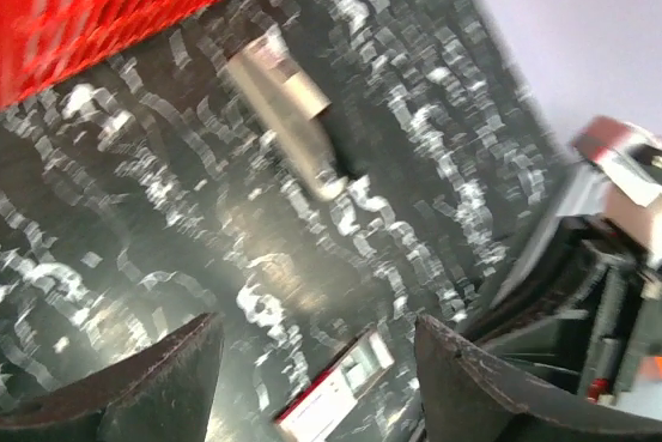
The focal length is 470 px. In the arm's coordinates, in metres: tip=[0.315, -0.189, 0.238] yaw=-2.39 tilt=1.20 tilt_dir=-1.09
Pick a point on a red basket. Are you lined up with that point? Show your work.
Red basket: at (14, 32)
Spot straight below the gripper: (135, 356)
Gap right in the picture: about -0.099 m
Gap up in the picture: about 0.137 m
Picture right, in the arm's axes = (cos(yaw), sin(yaw)) = (cos(-2.39), sin(-2.39)) = (-0.731, -0.683)
Picture up, in the arm's axes = (-sin(yaw), cos(yaw)) = (0.683, -0.731)
Move = gap right * picture right + gap up * picture up = -0.099 * (-0.731, -0.683) + 0.137 * (0.683, -0.731) = (0.166, -0.033) m
New position = tip + move = (0.315, -0.189) + (0.166, -0.033) = (0.481, -0.222) m
Length of the move = sqrt(0.166^2 + (-0.033)^2) = 0.169 m
Lined up (within 0.02 m)? 0.169 >= 0.02, so no
